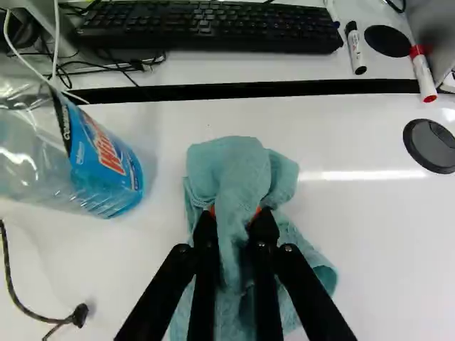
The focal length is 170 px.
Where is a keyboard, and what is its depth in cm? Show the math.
Location: (213, 27)
Endpoints: (81, 23), (337, 28)
Apparent size = √((337 − 81)² + (28 − 23)²) = 256 px
Physical size ≈ 42.2 cm
Distance = focal length × physical size / apparent size = 170 × 42.2 / 256 = 28.0 cm
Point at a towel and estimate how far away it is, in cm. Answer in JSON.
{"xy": [242, 171], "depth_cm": 13.6}
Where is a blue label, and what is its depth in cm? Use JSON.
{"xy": [106, 160], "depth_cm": 15.5}
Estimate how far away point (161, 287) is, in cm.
9.9
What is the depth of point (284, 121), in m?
0.252
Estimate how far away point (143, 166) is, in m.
0.230
